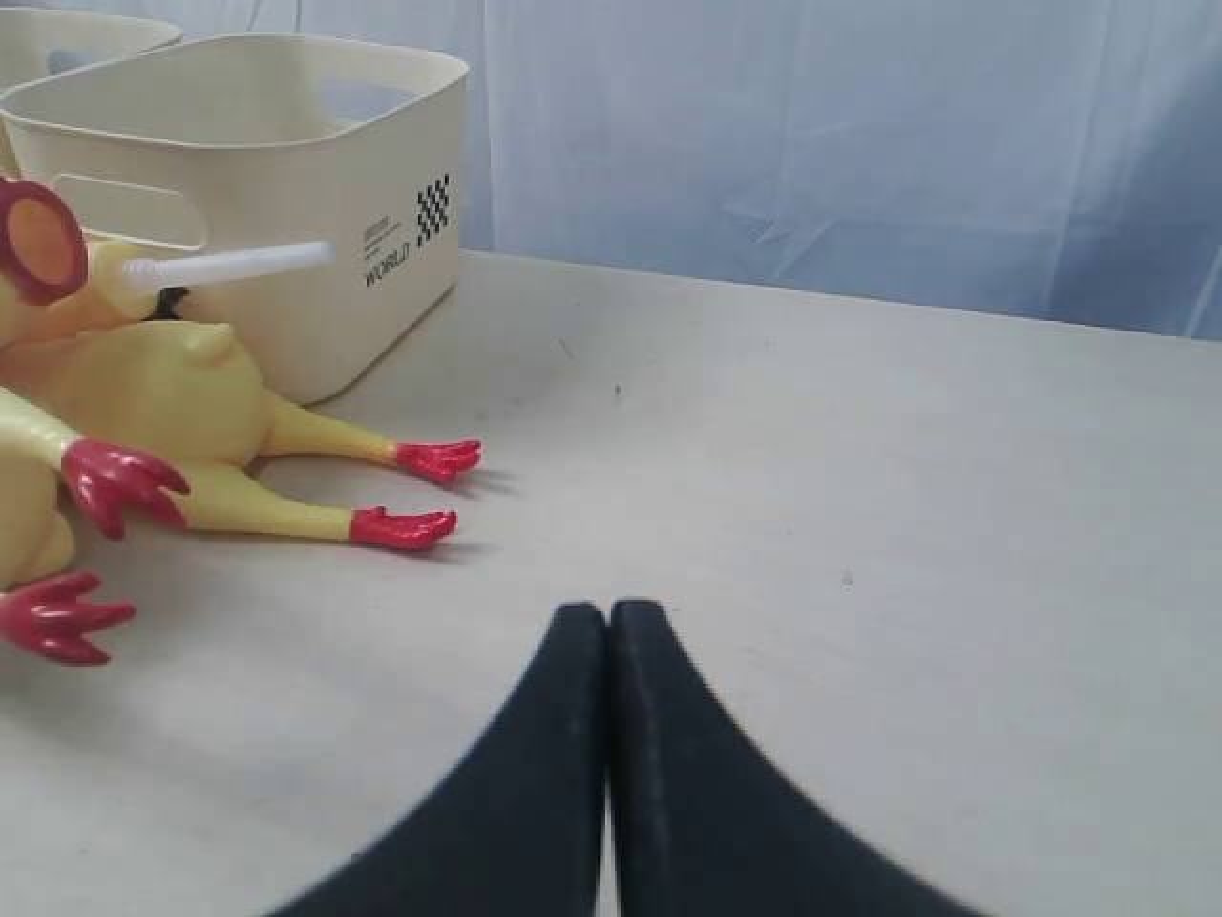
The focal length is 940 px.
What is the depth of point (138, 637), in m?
0.359
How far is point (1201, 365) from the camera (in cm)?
59.6
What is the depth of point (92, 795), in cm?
30.2
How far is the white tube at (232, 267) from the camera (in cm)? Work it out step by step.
Actual size ≈ 9.1 cm
Edges: (123, 278), (330, 258)
Apparent size = √((330 - 123)² + (278 - 258)²) = 208 px
Distance = focal length · actual size / apparent size = 940 · 9.1 / 208 = 41.1 cm
